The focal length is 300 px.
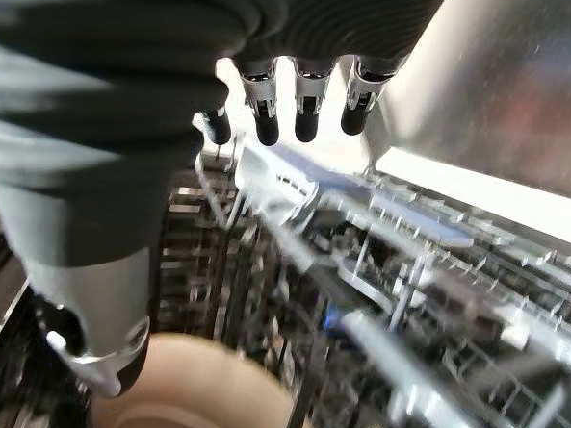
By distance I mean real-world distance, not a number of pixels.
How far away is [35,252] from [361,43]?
0.285 ft

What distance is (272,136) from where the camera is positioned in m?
0.173

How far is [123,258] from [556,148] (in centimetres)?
31.3

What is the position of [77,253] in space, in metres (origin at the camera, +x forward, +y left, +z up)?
(0.061, 0.043, -0.008)

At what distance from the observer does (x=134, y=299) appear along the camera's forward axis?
0.075 metres

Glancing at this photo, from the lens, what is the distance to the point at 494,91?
0.258 metres

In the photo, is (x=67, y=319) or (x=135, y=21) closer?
(x=135, y=21)

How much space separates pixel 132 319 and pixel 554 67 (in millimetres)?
297

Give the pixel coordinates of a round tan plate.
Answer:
(192,392)

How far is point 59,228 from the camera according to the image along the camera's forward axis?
2.22 inches

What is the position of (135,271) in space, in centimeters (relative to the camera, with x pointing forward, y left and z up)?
(7.0, 3.6, -1.4)

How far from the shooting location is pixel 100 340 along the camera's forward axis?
7.6cm

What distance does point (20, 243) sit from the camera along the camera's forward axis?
2.30 inches

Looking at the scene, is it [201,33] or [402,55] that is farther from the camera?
[402,55]

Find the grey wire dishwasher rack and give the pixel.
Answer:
[428, 267]

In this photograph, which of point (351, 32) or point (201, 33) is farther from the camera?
point (351, 32)

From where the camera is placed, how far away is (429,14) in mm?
72

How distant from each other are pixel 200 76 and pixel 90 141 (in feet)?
0.075

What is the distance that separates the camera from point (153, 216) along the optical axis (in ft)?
0.218
